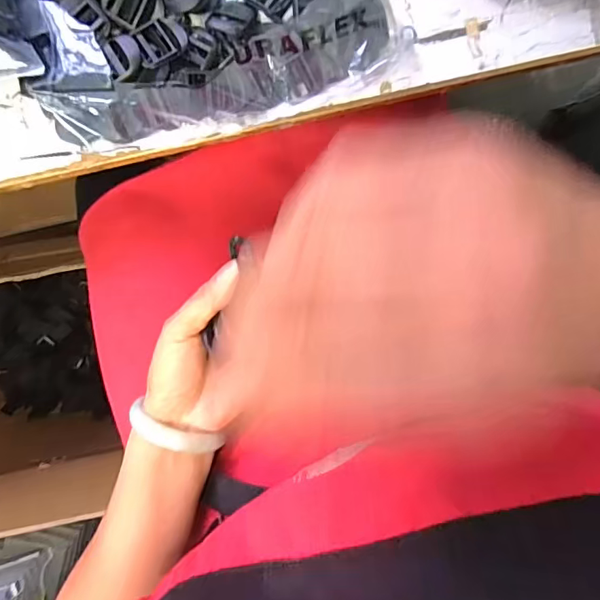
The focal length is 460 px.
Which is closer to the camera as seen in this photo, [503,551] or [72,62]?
[503,551]

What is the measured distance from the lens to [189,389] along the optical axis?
0.323 m

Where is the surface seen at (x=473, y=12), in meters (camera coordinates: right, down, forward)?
(0.130, -0.216, 0.325)

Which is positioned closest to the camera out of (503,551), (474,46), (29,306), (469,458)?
(503,551)

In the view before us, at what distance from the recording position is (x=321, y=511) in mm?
235

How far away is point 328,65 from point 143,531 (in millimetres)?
338

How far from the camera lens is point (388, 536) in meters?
0.216

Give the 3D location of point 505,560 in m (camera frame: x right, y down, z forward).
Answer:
(0.078, 0.097, 0.189)

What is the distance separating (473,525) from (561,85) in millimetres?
613

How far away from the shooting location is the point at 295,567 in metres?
0.233

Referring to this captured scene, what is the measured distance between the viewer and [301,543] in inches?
9.33

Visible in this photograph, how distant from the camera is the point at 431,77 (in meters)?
0.334

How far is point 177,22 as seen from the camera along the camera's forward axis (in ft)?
1.009

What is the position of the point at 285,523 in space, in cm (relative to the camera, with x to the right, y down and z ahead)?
(-0.8, 10.9, 24.5)

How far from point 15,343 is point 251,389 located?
80.0 centimetres

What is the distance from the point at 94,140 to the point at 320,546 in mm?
291

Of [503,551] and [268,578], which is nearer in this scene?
[503,551]

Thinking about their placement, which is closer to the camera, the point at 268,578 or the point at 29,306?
the point at 268,578

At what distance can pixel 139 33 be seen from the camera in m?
0.303

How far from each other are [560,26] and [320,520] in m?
0.373

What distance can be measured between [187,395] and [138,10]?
0.270 meters

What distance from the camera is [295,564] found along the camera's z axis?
9.20 inches

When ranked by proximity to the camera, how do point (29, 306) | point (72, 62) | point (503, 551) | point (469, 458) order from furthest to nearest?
point (29, 306)
point (72, 62)
point (469, 458)
point (503, 551)
